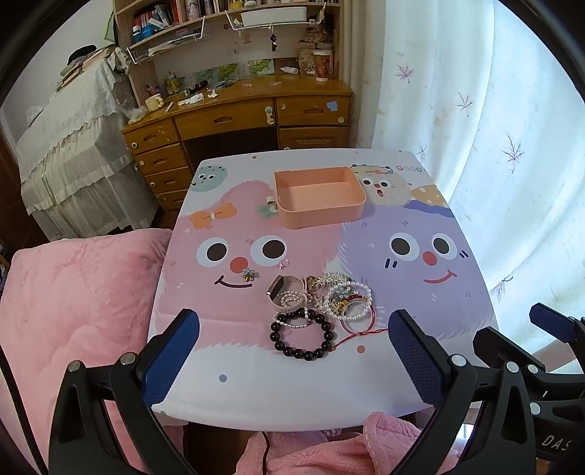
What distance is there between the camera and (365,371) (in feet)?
0.942

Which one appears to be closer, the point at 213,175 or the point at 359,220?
the point at 359,220

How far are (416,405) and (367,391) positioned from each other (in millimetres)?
91

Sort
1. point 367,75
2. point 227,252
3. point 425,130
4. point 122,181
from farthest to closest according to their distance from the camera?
point 122,181, point 367,75, point 425,130, point 227,252

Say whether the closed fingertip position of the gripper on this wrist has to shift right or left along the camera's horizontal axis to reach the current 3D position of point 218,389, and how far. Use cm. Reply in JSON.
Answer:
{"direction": "left", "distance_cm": 11.0}

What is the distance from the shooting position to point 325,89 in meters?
0.815

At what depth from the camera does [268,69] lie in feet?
3.579

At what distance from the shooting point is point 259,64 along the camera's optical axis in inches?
41.64

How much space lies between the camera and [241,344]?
0.324 m

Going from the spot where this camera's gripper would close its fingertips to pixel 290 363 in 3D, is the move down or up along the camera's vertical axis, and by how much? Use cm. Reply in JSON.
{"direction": "down", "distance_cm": 13.6}

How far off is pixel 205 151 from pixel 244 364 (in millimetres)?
1275

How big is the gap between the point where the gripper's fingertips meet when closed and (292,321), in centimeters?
22.5

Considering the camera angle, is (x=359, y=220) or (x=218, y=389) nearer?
(x=218, y=389)

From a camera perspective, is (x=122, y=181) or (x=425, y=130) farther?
(x=122, y=181)

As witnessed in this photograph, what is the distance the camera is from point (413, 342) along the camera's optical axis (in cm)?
8.2

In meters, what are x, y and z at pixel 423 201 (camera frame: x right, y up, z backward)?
(0.324, 0.113, -0.475)

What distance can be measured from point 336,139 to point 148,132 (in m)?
0.963

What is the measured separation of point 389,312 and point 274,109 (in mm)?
934

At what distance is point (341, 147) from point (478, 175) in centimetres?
81.2

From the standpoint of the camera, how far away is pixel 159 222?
135.1cm

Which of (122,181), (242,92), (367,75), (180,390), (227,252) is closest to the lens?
(180,390)

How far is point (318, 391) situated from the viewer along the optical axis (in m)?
0.276

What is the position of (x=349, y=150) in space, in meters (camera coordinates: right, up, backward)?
(0.173, 0.288, -0.608)

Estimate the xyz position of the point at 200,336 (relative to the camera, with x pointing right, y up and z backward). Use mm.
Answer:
(-149, -147, -332)

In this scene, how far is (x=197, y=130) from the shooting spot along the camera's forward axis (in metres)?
0.924

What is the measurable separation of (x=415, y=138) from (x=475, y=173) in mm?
299

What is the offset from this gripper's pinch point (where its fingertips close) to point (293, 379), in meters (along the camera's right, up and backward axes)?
(0.004, -0.157, -0.159)
